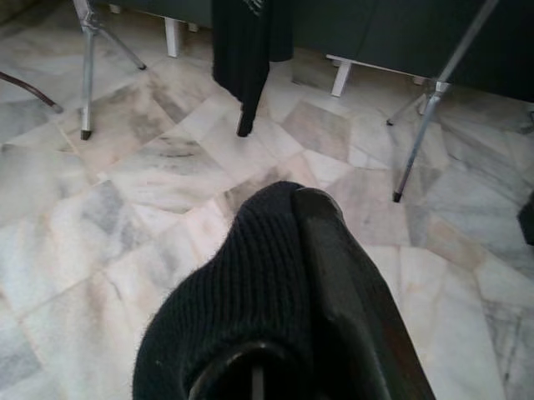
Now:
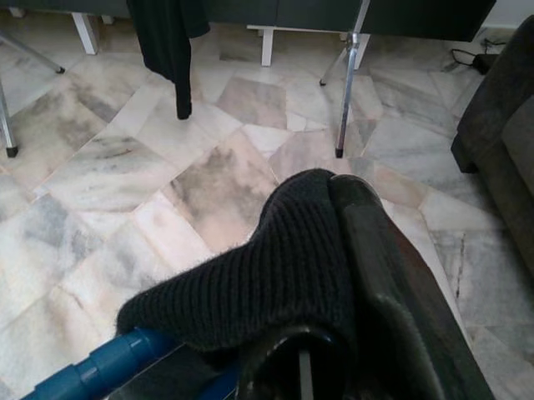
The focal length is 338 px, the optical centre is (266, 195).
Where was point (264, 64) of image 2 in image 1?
[333, 94]
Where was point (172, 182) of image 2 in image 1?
[226, 193]
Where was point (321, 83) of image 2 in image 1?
[389, 123]
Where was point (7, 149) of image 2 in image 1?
[82, 131]
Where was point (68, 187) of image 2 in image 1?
[128, 177]
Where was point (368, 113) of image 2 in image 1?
[432, 162]
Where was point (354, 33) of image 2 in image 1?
[438, 81]
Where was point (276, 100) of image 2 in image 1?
[341, 131]
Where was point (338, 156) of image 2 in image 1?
[395, 200]
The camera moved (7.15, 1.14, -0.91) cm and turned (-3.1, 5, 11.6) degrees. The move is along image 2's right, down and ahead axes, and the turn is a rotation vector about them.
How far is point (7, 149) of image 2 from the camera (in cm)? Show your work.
Same point in image 1: (82, 131)
Lens distortion: small
With the camera's turn undone = (82, 131) rotated by (3.1, -5, -11.6) degrees = (28, 152)
Disparity in x = 28 - 7 = 21 px
Pixels from centre = 28 - 266 = -238 px
Depth = (focal length × move right - pixels from centre × move ahead) / disparity = (338 × 7.15 - (-238) × (-0.91)) / 21 = (2416.7 - 216.58) / 21 = 2200.12 / 21 = 104.8 cm
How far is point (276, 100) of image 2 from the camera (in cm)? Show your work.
Same point in image 1: (341, 131)
Lens distortion: small
With the camera's turn undone = (341, 131) rotated by (3.1, -5, -11.6) degrees = (295, 102)
Disparity in x = 295 - 276 = 19 px
Pixels from centre = 295 - 266 = 29 px
Depth = (focal length × move right - pixels from centre × move ahead) / disparity = (338 × 7.15 - 29 × (-0.91)) / 19 = (2416.7 - (-26.39)) / 19 = 2443.09 / 19 = 128.6 cm
